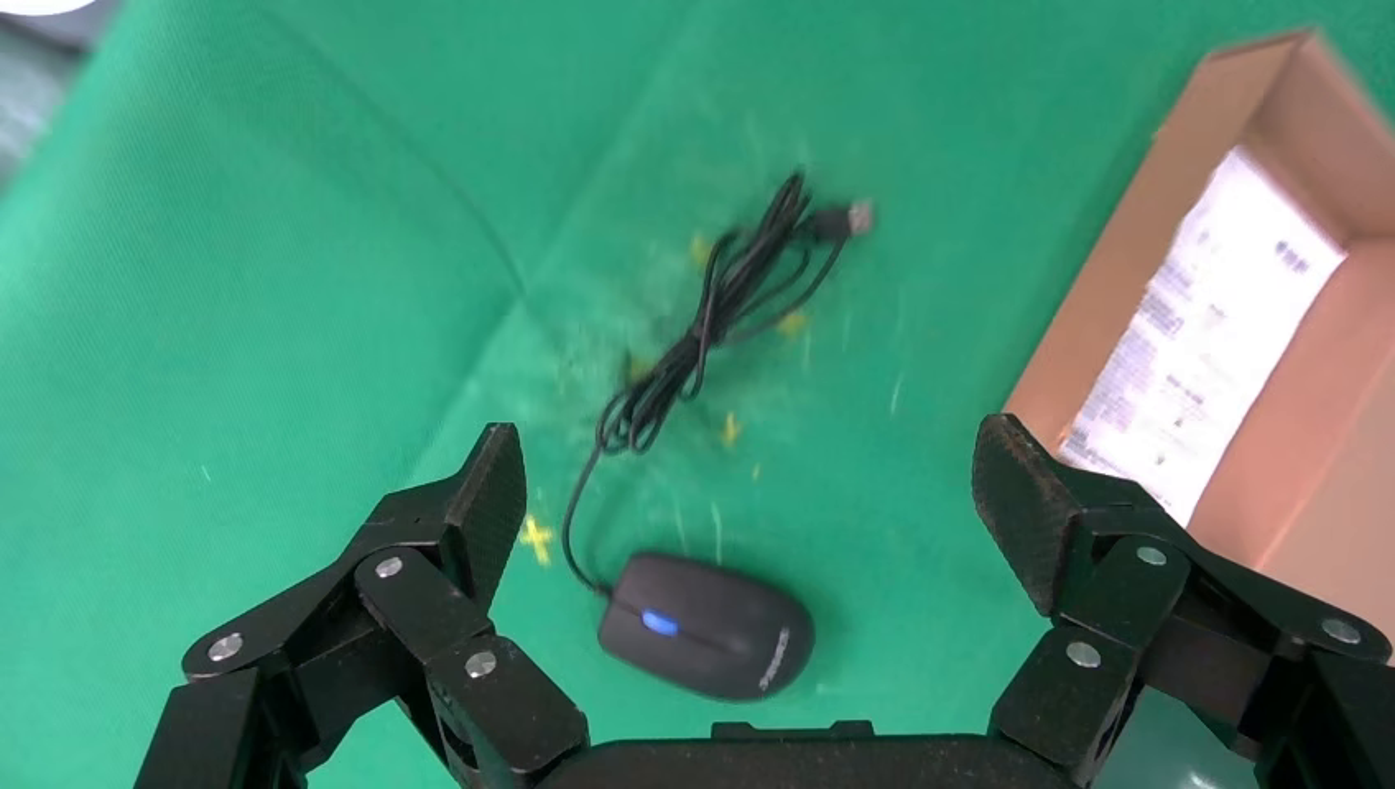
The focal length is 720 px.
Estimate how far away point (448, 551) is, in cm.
11.0
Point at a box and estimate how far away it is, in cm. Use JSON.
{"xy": [1290, 516], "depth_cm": 40.4}
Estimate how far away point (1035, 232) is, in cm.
36.8
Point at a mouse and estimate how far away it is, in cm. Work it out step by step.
Pixel: (704, 625)
Endpoints: (685, 686), (731, 571)
Span in the image = √((731 - 685)² + (686 - 571)²) = 124 px
Actual span ≈ 5.8 cm
Distance = focal length × actual span / span in the image = 720 × 5.8 / 124 = 33.7 cm
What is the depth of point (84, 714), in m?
0.273
